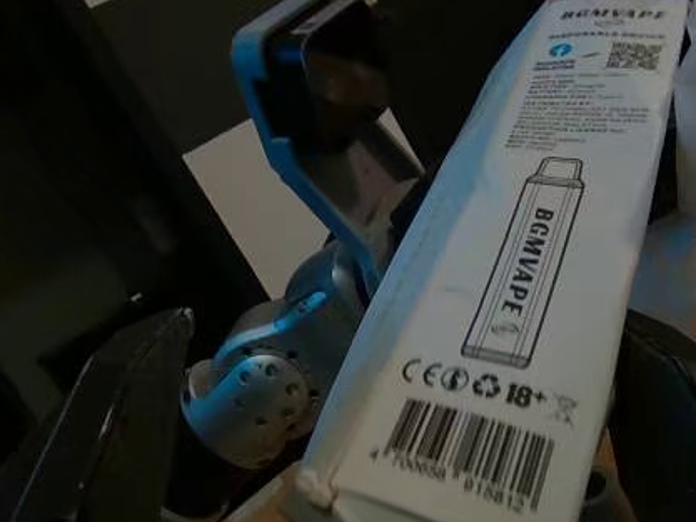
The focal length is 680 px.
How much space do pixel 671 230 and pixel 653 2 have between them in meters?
0.052

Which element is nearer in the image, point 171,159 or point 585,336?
point 585,336

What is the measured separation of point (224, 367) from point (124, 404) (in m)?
0.216

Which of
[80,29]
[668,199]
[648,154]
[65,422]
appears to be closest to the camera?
[65,422]

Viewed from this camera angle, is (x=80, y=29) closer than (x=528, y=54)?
No

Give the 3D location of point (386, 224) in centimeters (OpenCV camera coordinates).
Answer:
(1.3, -1.3, 23.3)

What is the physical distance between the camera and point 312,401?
288 mm

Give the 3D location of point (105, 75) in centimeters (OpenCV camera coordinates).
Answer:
(-30.9, -23.7, 84.3)

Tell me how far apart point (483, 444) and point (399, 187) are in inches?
6.40

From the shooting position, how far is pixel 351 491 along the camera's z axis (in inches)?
3.42

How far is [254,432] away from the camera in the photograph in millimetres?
295

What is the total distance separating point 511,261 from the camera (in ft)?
0.344

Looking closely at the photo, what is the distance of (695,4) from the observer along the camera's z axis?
132mm

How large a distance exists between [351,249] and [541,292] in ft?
0.461

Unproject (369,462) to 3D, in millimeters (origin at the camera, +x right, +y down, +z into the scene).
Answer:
(3, 26, 88)

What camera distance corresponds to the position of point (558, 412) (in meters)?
0.087

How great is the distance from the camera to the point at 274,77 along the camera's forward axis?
0.206m

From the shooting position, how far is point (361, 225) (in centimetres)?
23.1

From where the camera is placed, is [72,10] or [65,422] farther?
[72,10]

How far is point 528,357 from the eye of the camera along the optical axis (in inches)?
3.63

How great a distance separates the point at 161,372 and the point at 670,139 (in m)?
0.099

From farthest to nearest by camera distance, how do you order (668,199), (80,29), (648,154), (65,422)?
(80,29), (668,199), (648,154), (65,422)

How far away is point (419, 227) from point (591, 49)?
0.181 feet
